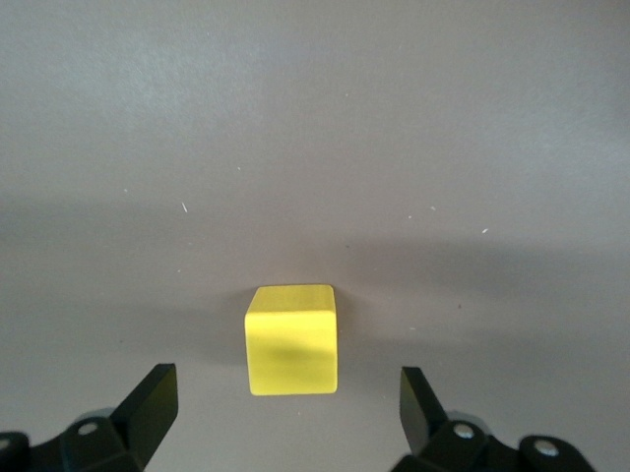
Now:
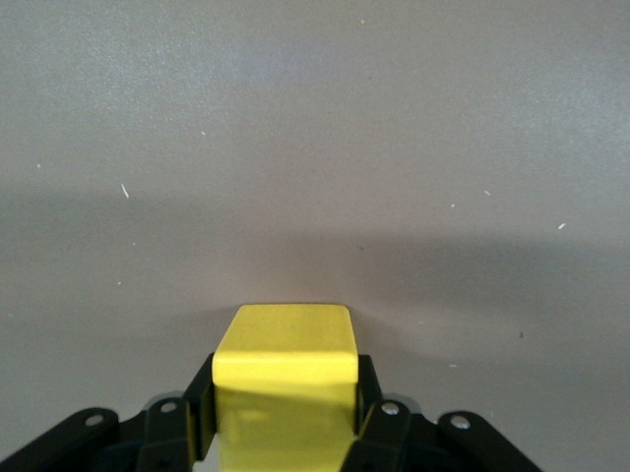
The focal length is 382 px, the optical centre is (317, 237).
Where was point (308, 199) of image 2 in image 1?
[310, 212]
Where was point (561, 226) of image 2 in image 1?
[484, 231]
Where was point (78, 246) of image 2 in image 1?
[150, 245]
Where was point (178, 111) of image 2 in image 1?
[222, 153]
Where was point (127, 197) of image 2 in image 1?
[186, 211]
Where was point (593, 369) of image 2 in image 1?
[510, 330]
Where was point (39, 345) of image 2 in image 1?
[121, 315]
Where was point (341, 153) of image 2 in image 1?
[332, 182]
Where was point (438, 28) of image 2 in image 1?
[397, 98]
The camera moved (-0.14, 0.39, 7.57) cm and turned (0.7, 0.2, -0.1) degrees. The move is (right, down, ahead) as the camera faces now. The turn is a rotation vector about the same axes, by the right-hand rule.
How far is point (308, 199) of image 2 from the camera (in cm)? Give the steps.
Match in image 1: (310, 212)
Lens distortion: small
With the camera's turn undone = (310, 212) rotated by (-0.7, -0.2, 0.1) degrees = (309, 217)
Shift in y = 217 − 199 = 18 px
Pixels from centre = 217 − 237 = -20 px
Depth = (focal length × move down − pixels from centre × move ahead) / shift = (382 × 0.39 − (-20) × 7.57) / 18 = (148.98 − (-151.4)) / 18 = 300.38 / 18 = 16.7 cm
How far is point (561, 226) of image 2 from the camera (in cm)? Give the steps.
Match in image 1: (484, 231)
Lens distortion: small
With the camera's turn undone = (484, 231) rotated by (-0.7, -0.2, 0.1) degrees = (482, 236)
Shift in x = 482 − 561 = -79 px
Pixels from centre = 482 − 317 = 165 px
Depth = (focal length × move right − pixels from centre × move ahead) / shift = (382 × (-0.14) − 165 × 7.57) / (-79) = (-53.48 − 1249.05) / (-79) = -1302.53 / (-79) = 16.5 cm
